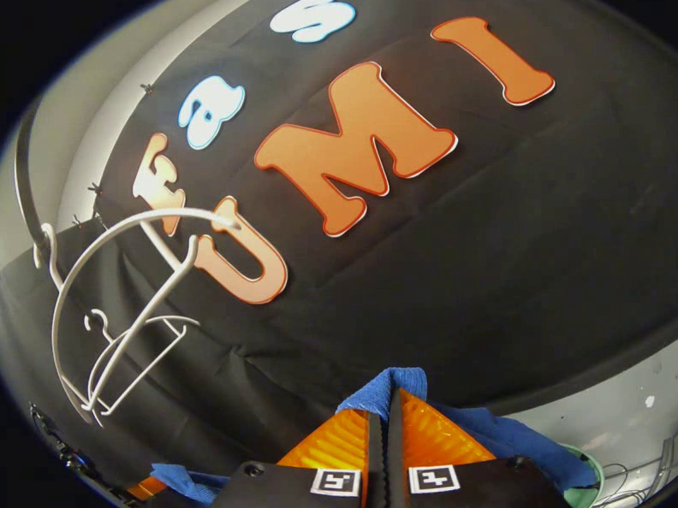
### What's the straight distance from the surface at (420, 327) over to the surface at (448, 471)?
0.676 metres

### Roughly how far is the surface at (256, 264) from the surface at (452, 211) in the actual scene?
0.516 metres

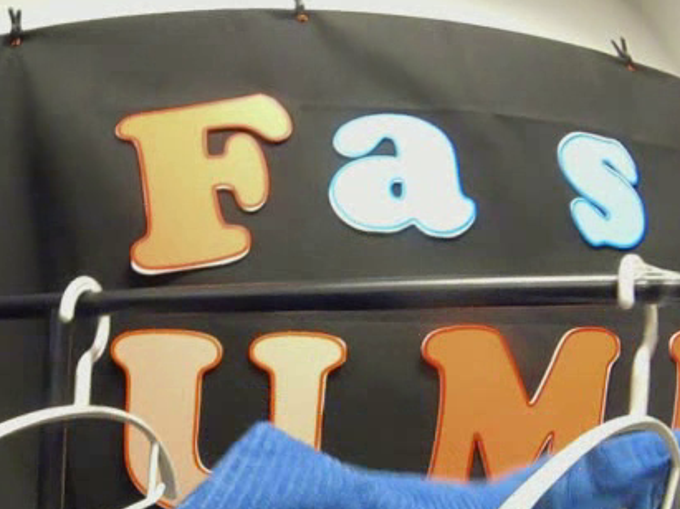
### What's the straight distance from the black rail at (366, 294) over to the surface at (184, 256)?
0.517 metres

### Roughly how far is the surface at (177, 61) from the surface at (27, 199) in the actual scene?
0.380 metres

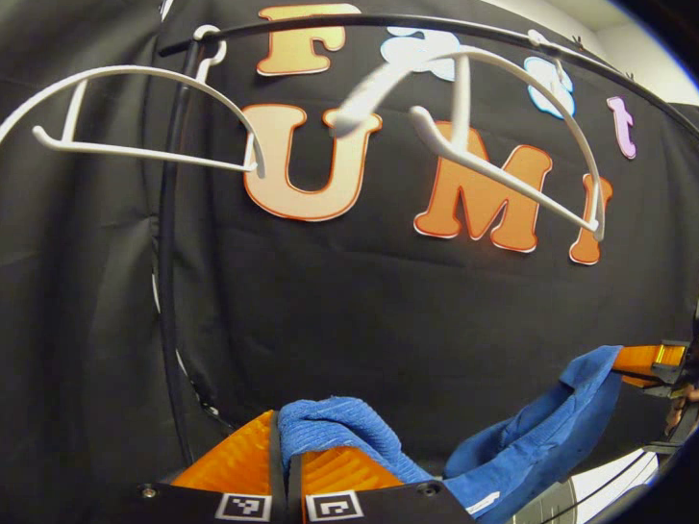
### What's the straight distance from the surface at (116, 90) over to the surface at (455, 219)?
0.884 metres

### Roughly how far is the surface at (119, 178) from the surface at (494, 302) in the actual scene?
0.989 metres

